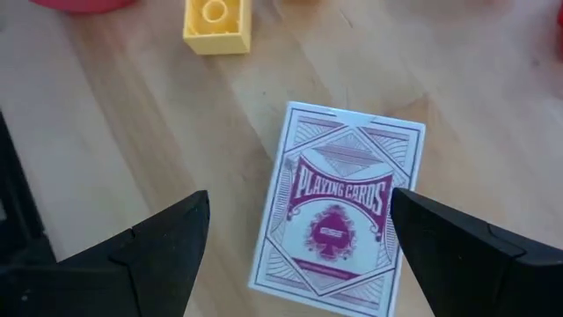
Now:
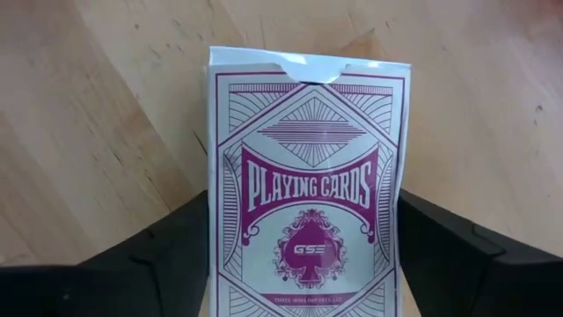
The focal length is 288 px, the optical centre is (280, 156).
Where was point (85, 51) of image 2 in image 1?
[232, 109]
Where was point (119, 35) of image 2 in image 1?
[253, 100]
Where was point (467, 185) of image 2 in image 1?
[520, 214]
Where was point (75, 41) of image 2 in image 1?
[226, 104]
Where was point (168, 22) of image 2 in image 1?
[284, 91]
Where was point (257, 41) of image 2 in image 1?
[343, 102]
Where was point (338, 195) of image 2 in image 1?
moved
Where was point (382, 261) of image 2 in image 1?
moved
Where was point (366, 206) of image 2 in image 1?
moved
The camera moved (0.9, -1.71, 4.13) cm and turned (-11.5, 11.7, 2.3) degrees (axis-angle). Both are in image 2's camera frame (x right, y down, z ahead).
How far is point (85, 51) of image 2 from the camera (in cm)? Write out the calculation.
In image 1: (232, 109)
Lens distortion: small
Corrected for the turn = (232, 109) rotated by (11.5, -11.7, -2.3) degrees = (160, 45)
Parallax in x = 160 − 85 = 75 px
Pixels from centre = 160 − 280 = -120 px
Depth = (focal length × move right − pixels from centre × move ahead) ÷ parallax = (288 × 0.9 − (-120) × 4.13) ÷ 75 = (259.2 − (-495.6)) ÷ 75 = 754.8 ÷ 75 = 10.1 cm
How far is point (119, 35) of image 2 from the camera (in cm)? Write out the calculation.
In image 1: (253, 100)
Lens distortion: small
Corrected for the turn = (253, 100) rotated by (11.5, -11.7, -2.3) degrees = (184, 35)
Parallax in x = 184 − 119 = 65 px
Pixels from centre = 184 − 280 = -96 px
Depth = (focal length × move right − pixels from centre × move ahead) ÷ parallax = (288 × 0.9 − (-96) × 4.13) ÷ 65 = (259.2 − (-396.48)) ÷ 65 = 655.68 ÷ 65 = 10.1 cm
